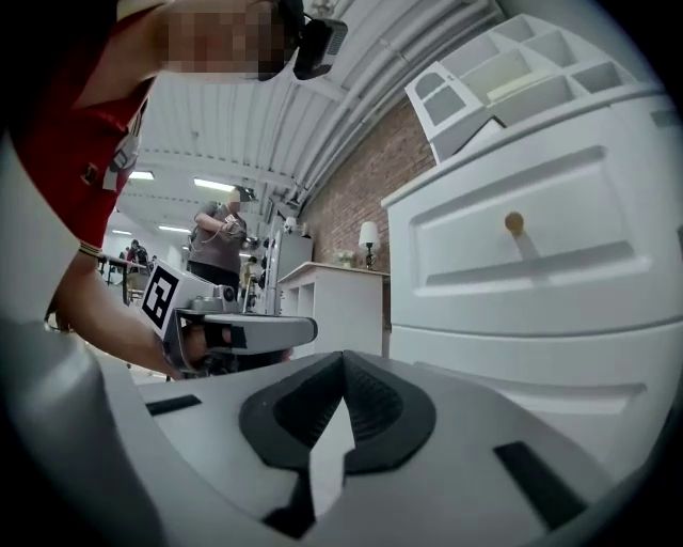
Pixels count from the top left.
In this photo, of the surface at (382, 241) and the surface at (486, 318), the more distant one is the surface at (382, 241).
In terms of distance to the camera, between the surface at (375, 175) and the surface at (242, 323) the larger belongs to the surface at (375, 175).
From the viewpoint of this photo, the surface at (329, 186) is 2.42 m away.
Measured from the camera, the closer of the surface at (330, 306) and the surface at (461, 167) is the surface at (461, 167).
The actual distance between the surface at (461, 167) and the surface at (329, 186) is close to 2.61 m.
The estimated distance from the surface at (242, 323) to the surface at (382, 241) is 1.25 m.
